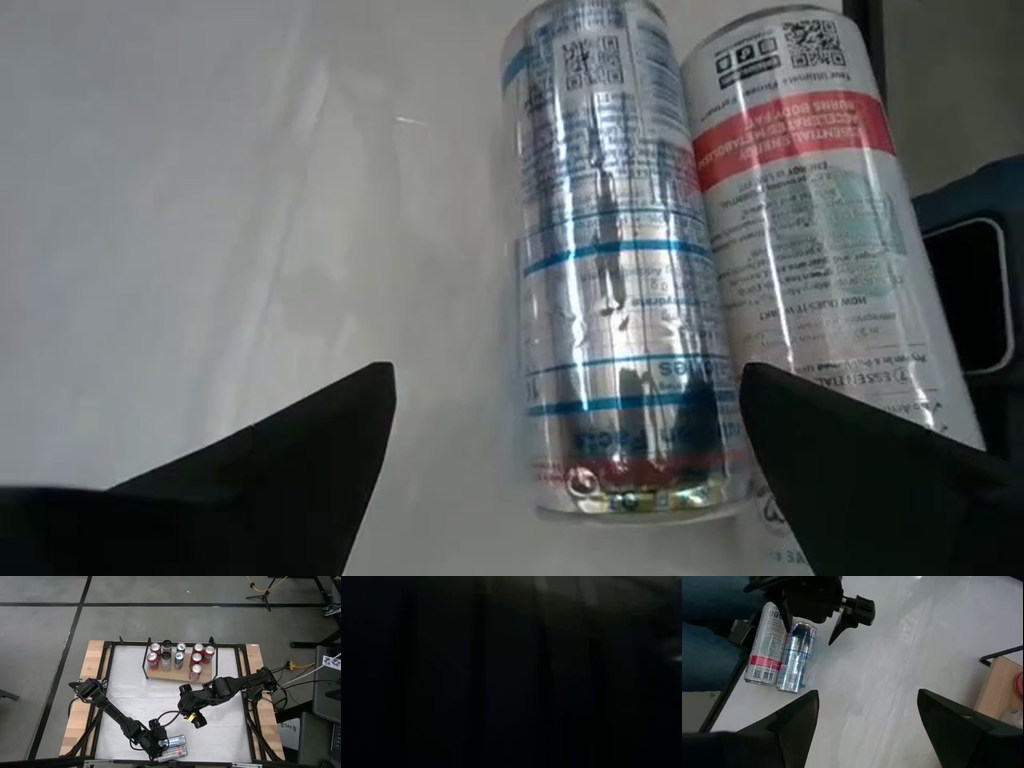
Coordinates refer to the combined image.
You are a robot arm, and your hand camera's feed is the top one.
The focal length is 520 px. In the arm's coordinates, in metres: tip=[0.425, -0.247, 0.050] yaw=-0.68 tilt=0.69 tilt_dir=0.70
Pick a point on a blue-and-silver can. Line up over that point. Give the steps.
Blue-and-silver can: pixel (617, 273)
Spot straight below the gripper: (552, 391)
Error right in the image: about 0.013 m
Error up in the image: about 0.026 m
Image right, in the arm's axes = (cos(yaw), sin(yaw)) = (cos(-0.68), sin(-0.68)) = (0.778, -0.629)
Image up, in the arm's axes = (-sin(yaw), cos(yaw)) = (0.629, 0.778)
Move = error right * image right + error up * image up = 0.013 * (0.778, -0.629) + 0.026 * (0.629, 0.778) = (0.026, 0.012) m
Target = tip + move = (0.425, -0.247) + (0.026, 0.012) = (0.451, -0.235) m
Distance to move = sqrt(0.026^2 + 0.012^2) = 0.029 m
Lined up to begin with (within 0.02 m)? 0.029 >= 0.02, so no
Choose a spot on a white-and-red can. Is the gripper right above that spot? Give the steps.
White-and-red can: pixel (808, 241)
Spot straight below the gripper: (552, 391)
Error right in the image: about 0.061 m
Error up in the image: about 0.035 m
Image right, in the arm's axes = (cos(yaw), sin(yaw)) = (cos(-0.68), sin(-0.68)) = (0.778, -0.629)
Image up, in the arm's axes = (-sin(yaw), cos(yaw)) = (0.629, 0.778)
Move = error right * image right + error up * image up = 0.061 * (0.778, -0.629) + 0.035 * (0.629, 0.778) = (0.069, -0.011) m
Target = tip + move = (0.425, -0.247) + (0.069, -0.011) = (0.494, -0.258) m
Distance to move = sqrt(0.069^2 + (-0.011)^2) = 0.070 m
Lined up (within 0.02 m)? 0.070 >= 0.02, so no
